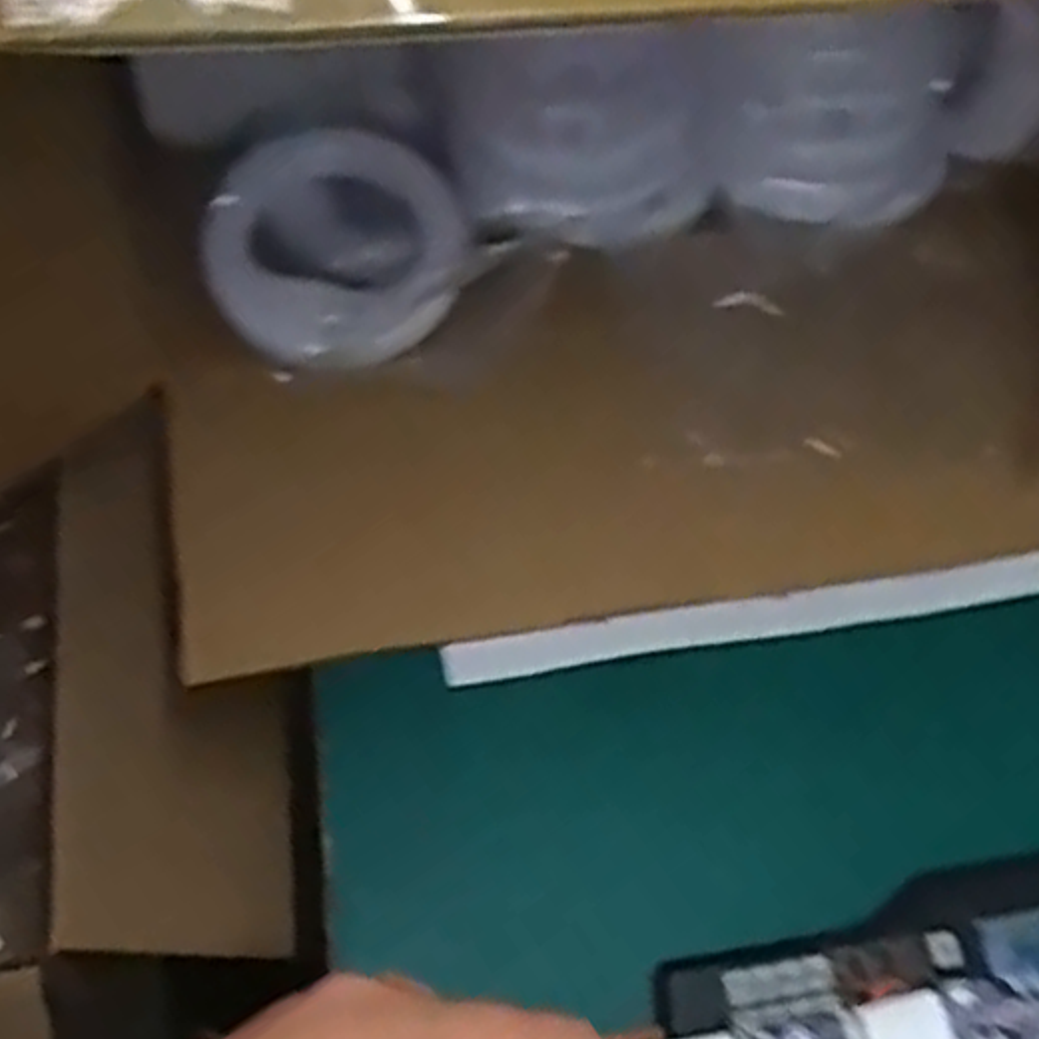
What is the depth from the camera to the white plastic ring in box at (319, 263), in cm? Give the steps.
Opposite edges: (198, 245), (472, 245)
True size across the view ≈ 14.4 cm
Size in pixels = 472 − 198 = 274 px
Focal length ≈ 1380 px
Distance from the camera = focal length × true size / size in pixels = 1380 × 14.4 / 274 = 72.5 cm
